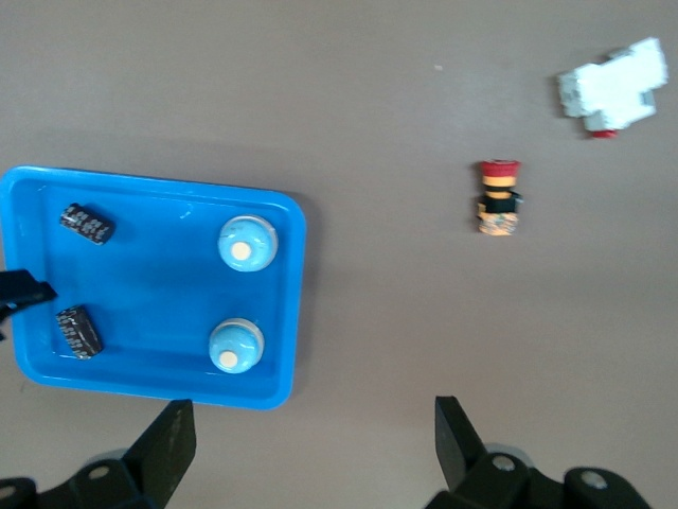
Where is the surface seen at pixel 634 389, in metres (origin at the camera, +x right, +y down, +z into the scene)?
(0.366, 0.167, 0.508)

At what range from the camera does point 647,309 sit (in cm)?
48.0

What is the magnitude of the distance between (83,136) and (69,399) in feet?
1.116

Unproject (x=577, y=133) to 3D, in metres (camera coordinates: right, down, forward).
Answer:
(0.251, -0.131, 0.432)

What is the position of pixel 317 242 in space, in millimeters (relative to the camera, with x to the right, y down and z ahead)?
(-28, -16, 470)

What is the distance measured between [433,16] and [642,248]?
345mm

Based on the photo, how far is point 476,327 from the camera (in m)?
0.491

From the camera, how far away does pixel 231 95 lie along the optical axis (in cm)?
43.2

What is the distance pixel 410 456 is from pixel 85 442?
1.443ft

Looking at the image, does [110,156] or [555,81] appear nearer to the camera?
[555,81]

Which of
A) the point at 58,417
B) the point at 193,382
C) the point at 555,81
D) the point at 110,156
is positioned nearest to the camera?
the point at 555,81

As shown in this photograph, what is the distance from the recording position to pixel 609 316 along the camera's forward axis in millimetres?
484

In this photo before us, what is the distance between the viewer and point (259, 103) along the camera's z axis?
1.420 ft

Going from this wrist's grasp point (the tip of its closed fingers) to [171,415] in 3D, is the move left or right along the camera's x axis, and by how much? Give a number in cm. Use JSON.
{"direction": "left", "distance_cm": 4.5}

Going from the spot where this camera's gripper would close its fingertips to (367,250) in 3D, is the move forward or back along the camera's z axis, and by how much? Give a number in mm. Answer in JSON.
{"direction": "forward", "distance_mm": 307}

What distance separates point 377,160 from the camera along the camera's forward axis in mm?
444

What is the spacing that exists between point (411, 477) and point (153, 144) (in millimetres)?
528

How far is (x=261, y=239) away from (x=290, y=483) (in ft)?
1.154

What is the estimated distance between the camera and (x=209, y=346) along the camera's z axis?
0.476m

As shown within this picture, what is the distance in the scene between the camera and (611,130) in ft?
1.327

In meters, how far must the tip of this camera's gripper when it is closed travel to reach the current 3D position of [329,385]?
0.368

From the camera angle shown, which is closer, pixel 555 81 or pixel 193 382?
pixel 555 81

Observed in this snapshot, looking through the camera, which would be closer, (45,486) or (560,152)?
(560,152)

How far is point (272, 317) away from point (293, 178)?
0.167m

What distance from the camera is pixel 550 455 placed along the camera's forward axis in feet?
1.756

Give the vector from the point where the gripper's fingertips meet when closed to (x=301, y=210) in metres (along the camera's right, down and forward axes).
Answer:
(-0.034, -0.111, 0.297)

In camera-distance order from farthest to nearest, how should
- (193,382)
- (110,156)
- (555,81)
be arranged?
1. (193,382)
2. (110,156)
3. (555,81)
